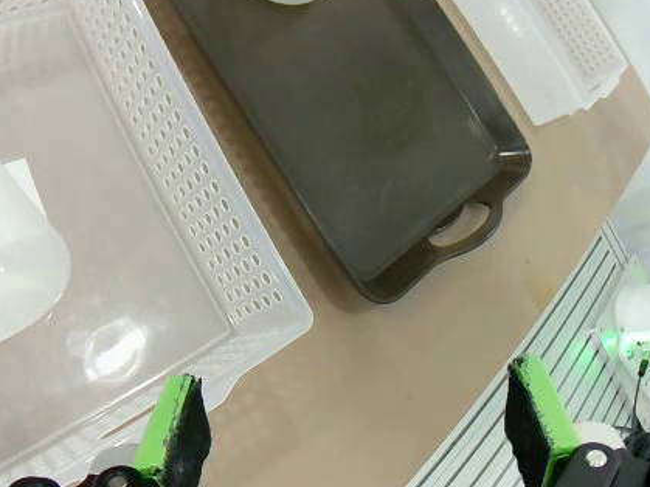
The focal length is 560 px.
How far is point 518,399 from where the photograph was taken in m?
0.126

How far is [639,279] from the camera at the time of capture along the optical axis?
916 mm

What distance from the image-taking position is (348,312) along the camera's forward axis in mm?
414

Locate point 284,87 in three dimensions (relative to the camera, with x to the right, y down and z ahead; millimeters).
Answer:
(-32, -124, 435)

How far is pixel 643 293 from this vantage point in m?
0.837

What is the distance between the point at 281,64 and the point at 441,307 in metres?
0.242

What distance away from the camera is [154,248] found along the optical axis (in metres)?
0.348

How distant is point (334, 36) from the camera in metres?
0.479

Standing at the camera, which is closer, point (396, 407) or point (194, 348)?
point (194, 348)

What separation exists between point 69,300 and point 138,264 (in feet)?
0.166

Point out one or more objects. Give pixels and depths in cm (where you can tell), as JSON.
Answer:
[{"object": "dark brown tray", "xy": [365, 137], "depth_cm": 46.5}, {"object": "white basket", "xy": [528, 5]}]

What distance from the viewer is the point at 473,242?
0.456 m

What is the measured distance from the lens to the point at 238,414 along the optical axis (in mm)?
349

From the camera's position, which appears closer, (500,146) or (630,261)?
(500,146)

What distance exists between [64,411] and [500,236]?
41.6cm

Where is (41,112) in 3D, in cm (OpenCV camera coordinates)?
(-18.5, -8.3, 32.6)

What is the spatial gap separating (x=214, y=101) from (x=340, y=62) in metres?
0.131

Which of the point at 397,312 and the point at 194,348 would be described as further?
the point at 397,312
